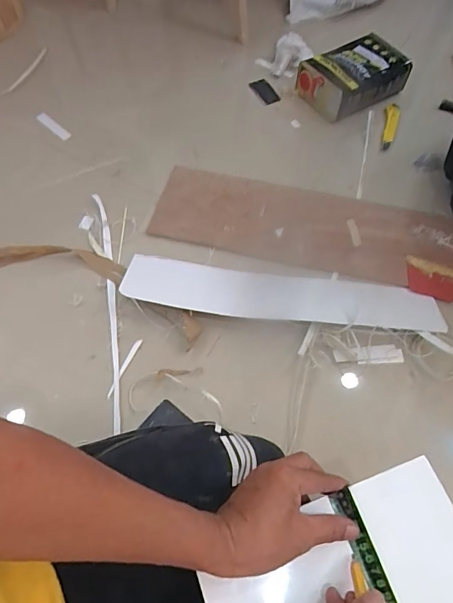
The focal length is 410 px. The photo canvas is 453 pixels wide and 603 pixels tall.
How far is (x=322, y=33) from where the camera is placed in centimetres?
129.8

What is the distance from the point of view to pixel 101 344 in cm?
77.7

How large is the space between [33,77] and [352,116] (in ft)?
2.763

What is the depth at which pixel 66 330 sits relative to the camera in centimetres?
79.8

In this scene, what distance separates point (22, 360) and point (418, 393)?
2.374 ft

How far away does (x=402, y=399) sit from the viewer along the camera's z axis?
722 millimetres

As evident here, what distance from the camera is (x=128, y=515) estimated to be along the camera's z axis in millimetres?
299

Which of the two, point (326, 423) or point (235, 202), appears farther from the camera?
point (235, 202)

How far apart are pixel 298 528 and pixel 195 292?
56.9cm

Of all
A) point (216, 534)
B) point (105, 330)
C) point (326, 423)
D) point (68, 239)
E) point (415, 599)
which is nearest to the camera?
point (216, 534)

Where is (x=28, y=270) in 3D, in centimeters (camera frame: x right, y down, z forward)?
(-40.9, -6.5, 85.4)

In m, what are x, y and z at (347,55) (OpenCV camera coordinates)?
(0.309, -0.627, 1.052)

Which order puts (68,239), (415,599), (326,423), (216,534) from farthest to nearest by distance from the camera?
1. (68,239)
2. (326,423)
3. (415,599)
4. (216,534)

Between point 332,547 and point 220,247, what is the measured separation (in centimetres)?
60.2

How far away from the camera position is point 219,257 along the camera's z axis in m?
0.856

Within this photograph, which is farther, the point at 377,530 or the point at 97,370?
the point at 97,370

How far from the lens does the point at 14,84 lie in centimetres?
110.4

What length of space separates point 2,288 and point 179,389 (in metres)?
0.431

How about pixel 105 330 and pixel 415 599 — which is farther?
pixel 105 330

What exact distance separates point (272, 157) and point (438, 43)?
2.854 ft

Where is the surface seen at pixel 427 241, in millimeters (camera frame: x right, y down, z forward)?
(424, -126, 872)

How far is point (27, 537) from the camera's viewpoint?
0.265m

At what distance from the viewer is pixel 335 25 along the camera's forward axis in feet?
4.236
